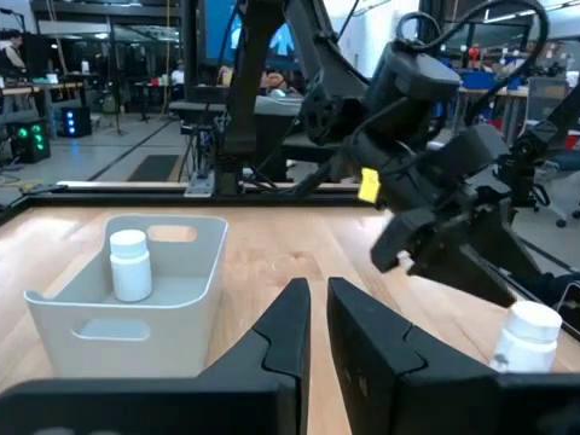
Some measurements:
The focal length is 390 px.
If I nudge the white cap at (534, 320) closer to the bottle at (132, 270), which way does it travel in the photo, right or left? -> left
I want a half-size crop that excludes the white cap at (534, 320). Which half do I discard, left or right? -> right
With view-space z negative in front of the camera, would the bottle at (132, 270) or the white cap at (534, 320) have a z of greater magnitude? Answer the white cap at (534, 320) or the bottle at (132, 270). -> the bottle
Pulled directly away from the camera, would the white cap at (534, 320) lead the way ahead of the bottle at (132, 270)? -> no
